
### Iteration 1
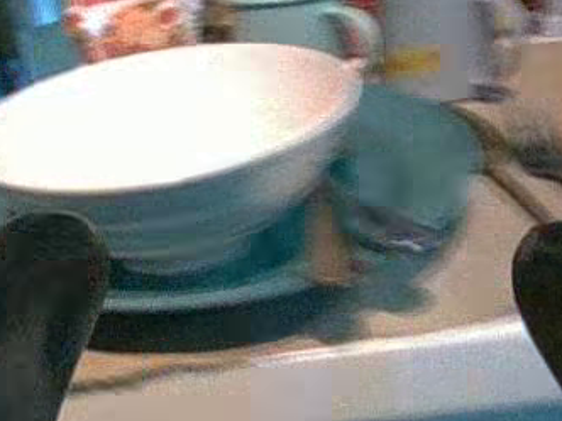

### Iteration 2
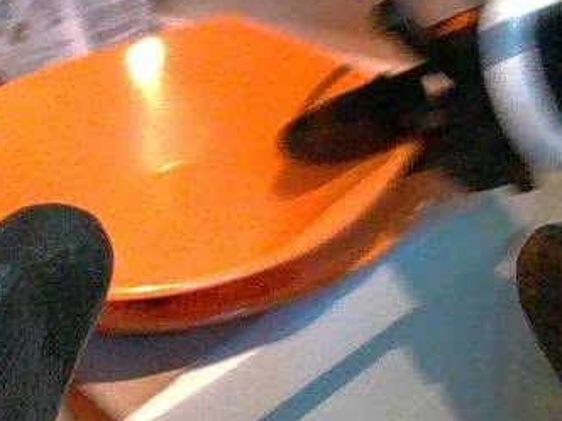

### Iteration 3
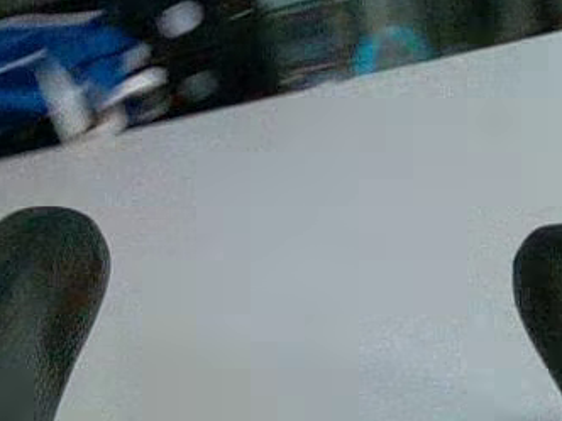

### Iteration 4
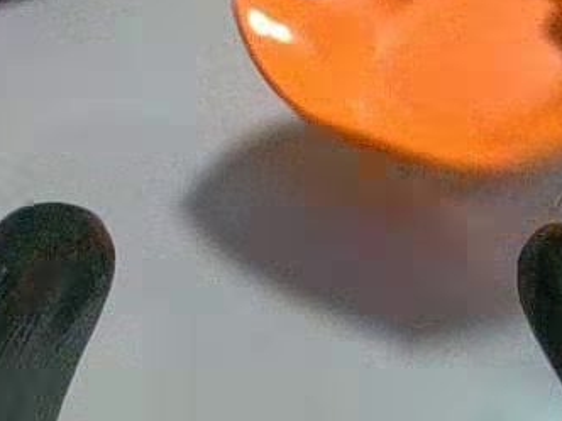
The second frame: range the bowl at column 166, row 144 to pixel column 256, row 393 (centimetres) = 15.0
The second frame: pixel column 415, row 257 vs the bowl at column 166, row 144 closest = pixel column 415, row 257
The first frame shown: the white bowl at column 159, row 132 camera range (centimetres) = 32.3
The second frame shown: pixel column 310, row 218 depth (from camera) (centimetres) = 28.8
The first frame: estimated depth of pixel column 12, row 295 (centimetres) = 7.2
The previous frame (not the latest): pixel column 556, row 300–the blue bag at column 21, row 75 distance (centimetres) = 84.8
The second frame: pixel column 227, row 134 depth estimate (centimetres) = 36.2
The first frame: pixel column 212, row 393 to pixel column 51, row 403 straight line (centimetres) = 16.6
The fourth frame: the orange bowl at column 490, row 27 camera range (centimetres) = 32.6
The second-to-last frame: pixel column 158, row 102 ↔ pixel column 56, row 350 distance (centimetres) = 84.7
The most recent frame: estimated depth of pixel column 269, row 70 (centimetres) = 29.8
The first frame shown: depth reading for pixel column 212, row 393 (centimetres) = 24.4
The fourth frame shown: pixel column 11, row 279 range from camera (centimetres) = 7.3
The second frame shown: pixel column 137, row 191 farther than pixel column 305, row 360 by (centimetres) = 6.3
